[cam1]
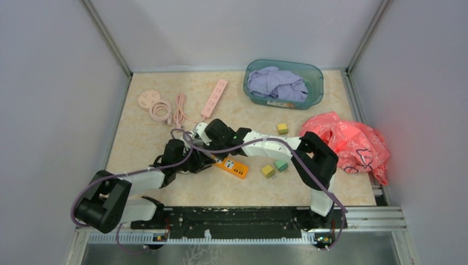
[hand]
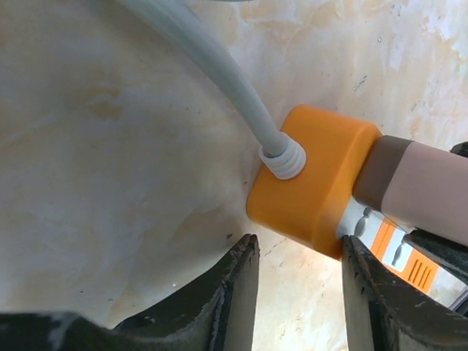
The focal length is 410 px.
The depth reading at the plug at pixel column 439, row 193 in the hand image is 115 millimeters.
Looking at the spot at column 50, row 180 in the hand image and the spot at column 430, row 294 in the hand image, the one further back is the spot at column 430, row 294 in the hand image.
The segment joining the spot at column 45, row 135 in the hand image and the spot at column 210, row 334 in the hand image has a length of 59 millimeters.
